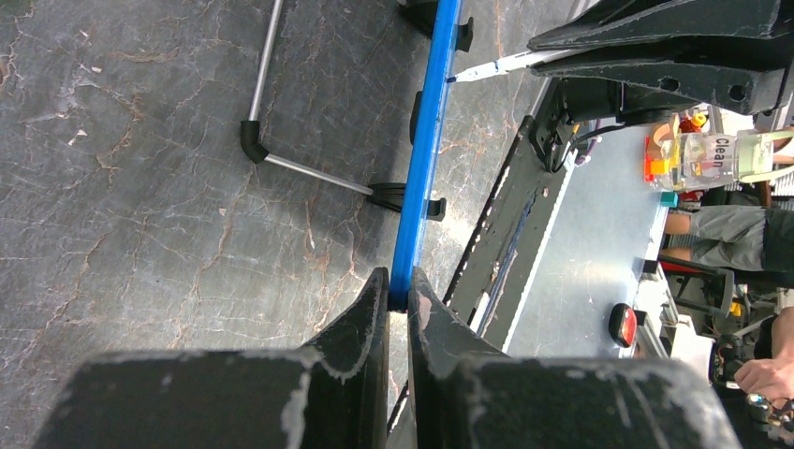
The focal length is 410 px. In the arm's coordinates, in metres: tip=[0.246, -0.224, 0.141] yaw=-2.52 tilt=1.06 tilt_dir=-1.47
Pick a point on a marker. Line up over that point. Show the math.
Marker: pixel (524, 60)
Where the gripper would land: (252, 252)
Error right in the image ≈ 0.127 m
Error up in the image ≈ 0.119 m
Image right, in the arm's axes = (cos(yaw), sin(yaw)) = (cos(-2.52), sin(-2.52)) = (-0.813, -0.582)
Image up, in the arm's axes = (-sin(yaw), cos(yaw)) = (0.582, -0.813)
Move = error right × image right + error up × image up = 0.127 × (-0.813, -0.582) + 0.119 × (0.582, -0.813) = (-0.034, -0.171) m
Goal = tip + move = (0.246, -0.224) + (-0.034, -0.171) = (0.212, -0.395) m
Length of the move = √((-0.034)² + (-0.171)²) = 0.174 m
Lined up before the move (within 0.02 m)? 0.174 ≥ 0.02, so no
